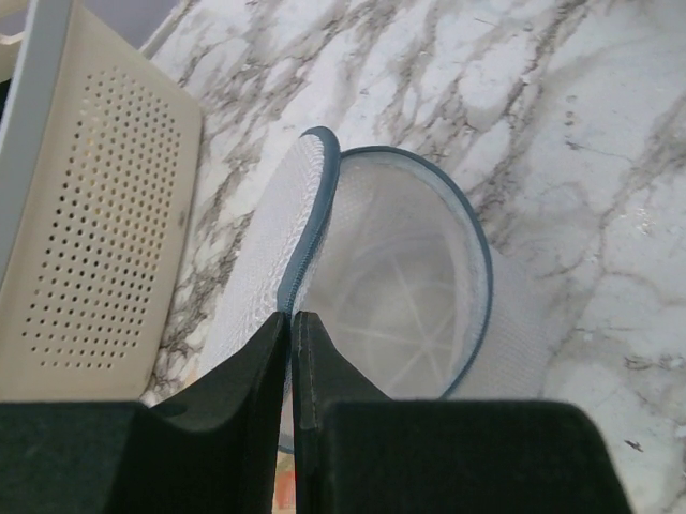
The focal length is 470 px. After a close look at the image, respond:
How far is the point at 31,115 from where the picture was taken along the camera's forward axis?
0.997 ft

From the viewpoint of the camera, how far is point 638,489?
10.69 inches

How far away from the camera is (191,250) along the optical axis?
0.459 metres

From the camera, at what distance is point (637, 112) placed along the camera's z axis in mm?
320

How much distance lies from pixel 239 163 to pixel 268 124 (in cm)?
4.7

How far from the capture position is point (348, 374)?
0.298 ft

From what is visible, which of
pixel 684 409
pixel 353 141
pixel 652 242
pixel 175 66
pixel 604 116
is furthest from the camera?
pixel 175 66

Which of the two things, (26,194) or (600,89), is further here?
(600,89)

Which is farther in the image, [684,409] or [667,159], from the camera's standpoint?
[667,159]

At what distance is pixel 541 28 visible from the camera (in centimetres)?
36.2

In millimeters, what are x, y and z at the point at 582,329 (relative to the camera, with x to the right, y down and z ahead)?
(151, 46, 303)

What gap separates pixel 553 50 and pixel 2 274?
0.419m

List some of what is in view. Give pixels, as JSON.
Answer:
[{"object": "laundry bag", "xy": [413, 268]}]

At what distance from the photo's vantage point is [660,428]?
10.81 inches

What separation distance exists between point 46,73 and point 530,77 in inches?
13.83

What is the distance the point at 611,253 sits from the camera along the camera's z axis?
30.6 cm

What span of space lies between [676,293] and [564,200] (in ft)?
0.283

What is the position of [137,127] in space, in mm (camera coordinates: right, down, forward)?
(-182, -114, 400)
